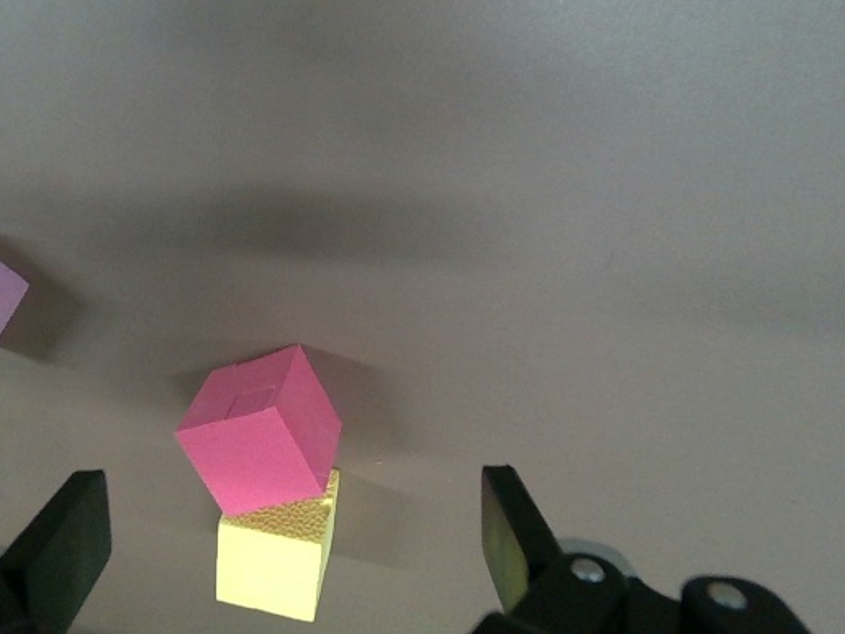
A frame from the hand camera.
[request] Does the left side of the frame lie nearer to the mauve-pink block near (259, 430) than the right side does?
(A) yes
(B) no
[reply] A
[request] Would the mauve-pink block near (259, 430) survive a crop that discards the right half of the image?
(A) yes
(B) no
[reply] A
